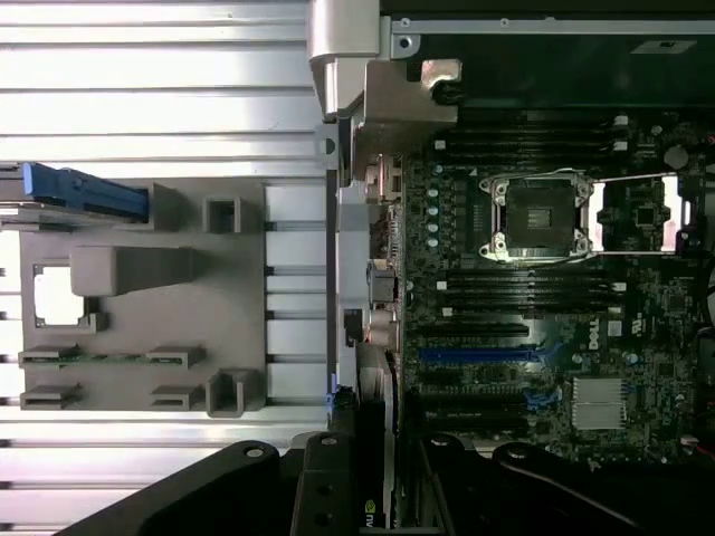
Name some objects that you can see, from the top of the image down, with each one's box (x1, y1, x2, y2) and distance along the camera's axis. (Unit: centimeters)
green computer motherboard: [399, 111, 712, 462]; 37.3 cm
silver metal heatsink: [572, 377, 626, 431]; 37.5 cm

